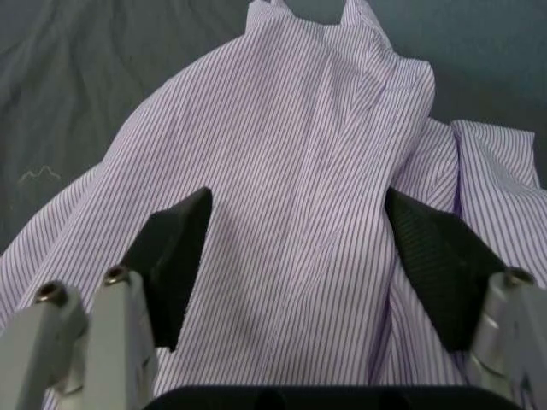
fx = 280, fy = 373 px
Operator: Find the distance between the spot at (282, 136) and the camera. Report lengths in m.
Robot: ~0.178m.
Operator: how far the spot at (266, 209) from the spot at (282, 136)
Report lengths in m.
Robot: ~0.039m.
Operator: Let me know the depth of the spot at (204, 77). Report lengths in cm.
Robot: ~18.6cm.
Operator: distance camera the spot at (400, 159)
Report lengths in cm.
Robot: ~15.0cm.
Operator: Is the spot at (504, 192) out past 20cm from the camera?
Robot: No.
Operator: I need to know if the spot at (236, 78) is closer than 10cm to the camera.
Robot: No.
